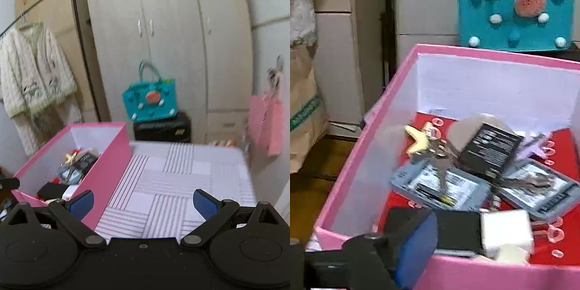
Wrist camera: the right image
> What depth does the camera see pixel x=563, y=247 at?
approximately 0.315 m
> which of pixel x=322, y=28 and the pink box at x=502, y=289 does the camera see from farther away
pixel x=322, y=28
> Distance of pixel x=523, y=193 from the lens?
approximately 0.376 m
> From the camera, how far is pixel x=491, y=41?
approximately 0.976 m
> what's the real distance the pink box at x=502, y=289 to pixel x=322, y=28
approximately 1.256 m
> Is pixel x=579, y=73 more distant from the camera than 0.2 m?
yes
